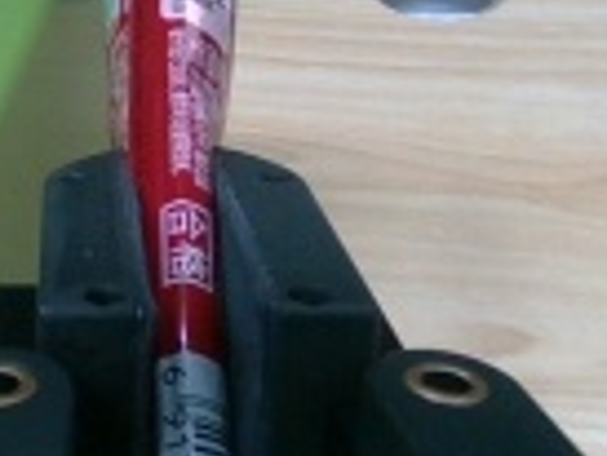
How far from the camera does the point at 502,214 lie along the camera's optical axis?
0.987 feet

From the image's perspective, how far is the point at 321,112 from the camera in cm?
33.1

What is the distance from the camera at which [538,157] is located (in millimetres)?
317

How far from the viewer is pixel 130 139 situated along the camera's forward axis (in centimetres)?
11.1

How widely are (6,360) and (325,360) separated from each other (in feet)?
0.08

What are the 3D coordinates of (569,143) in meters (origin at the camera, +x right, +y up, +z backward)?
(0.078, 0.026, -0.321)

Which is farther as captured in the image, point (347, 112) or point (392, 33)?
point (392, 33)

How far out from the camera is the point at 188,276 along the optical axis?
96 millimetres

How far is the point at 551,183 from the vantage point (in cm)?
30.9

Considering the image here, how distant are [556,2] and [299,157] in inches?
4.78

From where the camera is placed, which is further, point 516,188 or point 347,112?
point 347,112

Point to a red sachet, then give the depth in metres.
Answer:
[175,42], 0.115 metres

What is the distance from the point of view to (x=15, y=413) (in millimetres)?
66

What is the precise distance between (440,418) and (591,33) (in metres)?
0.31

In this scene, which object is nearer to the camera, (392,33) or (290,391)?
(290,391)

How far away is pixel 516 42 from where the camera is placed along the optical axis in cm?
35.7

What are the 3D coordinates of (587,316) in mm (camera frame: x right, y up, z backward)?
(71, -23, -277)
